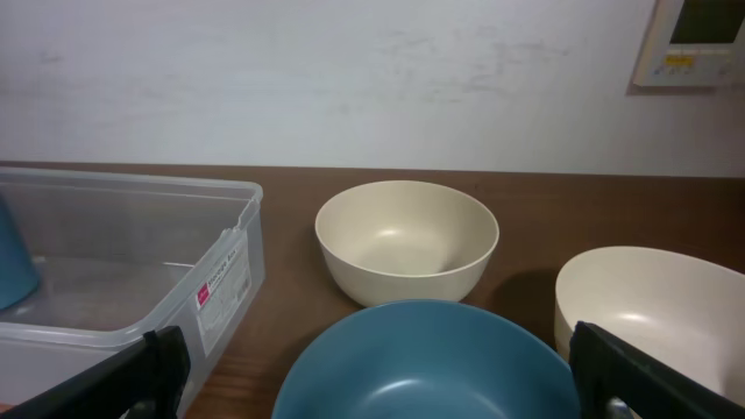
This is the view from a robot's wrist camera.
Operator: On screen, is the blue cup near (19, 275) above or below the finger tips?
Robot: above
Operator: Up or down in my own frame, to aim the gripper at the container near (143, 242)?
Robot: down
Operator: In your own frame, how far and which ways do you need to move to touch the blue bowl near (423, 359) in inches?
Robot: 1.5 inches right, 5.3 inches down and 4.9 inches forward
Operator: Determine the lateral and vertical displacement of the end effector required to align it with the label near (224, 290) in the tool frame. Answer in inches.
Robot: 4.3 inches left and 4.1 inches down
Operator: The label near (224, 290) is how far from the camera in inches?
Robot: 11.2 inches
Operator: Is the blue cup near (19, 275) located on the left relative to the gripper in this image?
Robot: yep
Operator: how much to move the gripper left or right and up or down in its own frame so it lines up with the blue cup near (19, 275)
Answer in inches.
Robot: 13.3 inches left and 5.4 inches down
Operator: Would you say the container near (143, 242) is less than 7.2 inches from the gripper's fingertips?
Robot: nope
